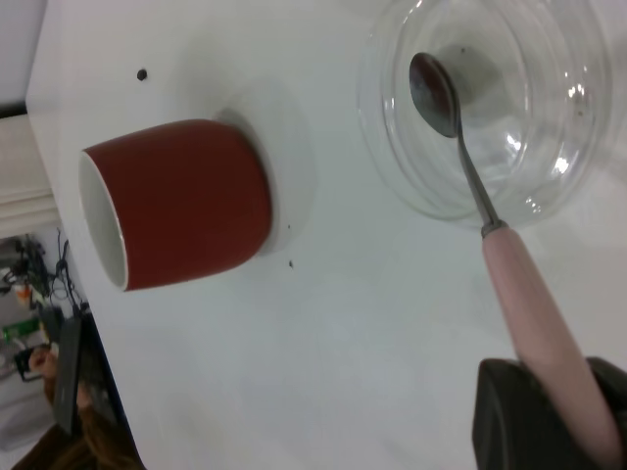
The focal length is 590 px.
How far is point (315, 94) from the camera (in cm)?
28.2
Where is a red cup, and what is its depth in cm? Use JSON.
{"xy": [174, 195], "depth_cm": 30.6}
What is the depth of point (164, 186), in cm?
30.5
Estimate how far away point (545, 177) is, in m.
0.193
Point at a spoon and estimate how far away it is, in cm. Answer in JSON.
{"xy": [545, 345], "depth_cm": 11.1}
